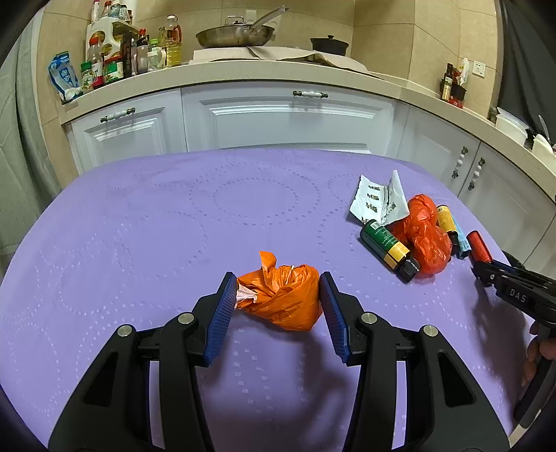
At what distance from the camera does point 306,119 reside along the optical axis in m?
0.649

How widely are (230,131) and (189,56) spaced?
18.79 inches

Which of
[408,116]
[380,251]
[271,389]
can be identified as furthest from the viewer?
[408,116]

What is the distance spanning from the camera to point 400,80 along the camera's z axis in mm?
705

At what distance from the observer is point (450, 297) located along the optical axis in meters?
0.152

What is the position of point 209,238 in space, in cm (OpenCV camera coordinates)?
(-6.8, 1.3, 19.8)

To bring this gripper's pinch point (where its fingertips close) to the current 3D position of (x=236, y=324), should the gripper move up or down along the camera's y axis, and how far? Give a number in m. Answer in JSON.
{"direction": "down", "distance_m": 0.034}

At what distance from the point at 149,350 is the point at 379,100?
0.906 m

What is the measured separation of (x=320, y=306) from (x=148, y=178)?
303 millimetres

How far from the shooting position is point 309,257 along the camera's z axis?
0.615 ft

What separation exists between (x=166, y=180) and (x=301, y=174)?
19.7 cm

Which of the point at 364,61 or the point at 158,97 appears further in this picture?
the point at 364,61

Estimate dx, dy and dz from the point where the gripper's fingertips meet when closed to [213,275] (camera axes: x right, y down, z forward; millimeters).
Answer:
(-54, 6, 37)

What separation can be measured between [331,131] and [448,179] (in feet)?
1.504

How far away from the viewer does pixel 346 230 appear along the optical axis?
8.59 inches

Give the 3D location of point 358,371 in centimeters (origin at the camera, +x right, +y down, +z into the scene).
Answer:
(5.3, 9.8, 11.2)

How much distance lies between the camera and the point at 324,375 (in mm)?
111

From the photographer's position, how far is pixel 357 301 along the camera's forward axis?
0.090m

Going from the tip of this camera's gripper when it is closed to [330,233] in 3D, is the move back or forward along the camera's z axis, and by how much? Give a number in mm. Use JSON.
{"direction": "forward", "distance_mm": 82}

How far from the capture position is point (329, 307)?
0.311 ft

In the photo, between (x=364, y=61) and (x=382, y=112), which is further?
(x=364, y=61)

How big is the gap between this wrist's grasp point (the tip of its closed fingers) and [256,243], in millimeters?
73

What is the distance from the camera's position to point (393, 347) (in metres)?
0.059

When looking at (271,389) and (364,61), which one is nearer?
(271,389)

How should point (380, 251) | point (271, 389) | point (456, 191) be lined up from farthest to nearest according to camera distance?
point (456, 191), point (380, 251), point (271, 389)

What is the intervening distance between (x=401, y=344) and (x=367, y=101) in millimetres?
823

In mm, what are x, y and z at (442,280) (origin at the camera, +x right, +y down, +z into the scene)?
(166, 57, 167)
